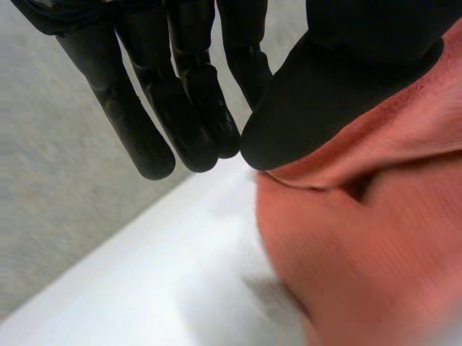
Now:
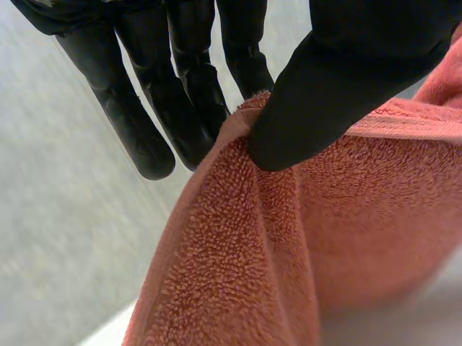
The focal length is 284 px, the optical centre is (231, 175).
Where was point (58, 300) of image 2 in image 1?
[55, 213]
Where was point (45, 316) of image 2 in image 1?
[44, 229]
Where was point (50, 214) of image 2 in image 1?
[32, 120]
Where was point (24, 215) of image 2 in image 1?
[2, 120]
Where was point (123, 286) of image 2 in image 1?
[123, 201]
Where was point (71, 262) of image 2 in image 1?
[64, 174]
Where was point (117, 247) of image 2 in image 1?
[113, 159]
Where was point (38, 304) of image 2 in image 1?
[34, 217]
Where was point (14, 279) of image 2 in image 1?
[2, 190]
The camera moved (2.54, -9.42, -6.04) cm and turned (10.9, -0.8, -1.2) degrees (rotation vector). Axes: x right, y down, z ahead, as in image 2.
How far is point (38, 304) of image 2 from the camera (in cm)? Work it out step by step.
Same point in image 1: (34, 217)
Lens distortion: small
Without the rotation = (34, 217) rotated by (-10.9, 0.8, 1.2) degrees = (29, 269)
Shift in y = 269 - 304 = -35 px
Pixels from centre = 269 - 175 = 94 px
Depth = (focal length * move down - pixels from centre * move ahead) / shift = (284 * (-9.42) - 94 * (-6.04)) / (-35) = (-2675.28 - (-567.76)) / (-35) = -2107.52 / (-35) = 60.2 cm
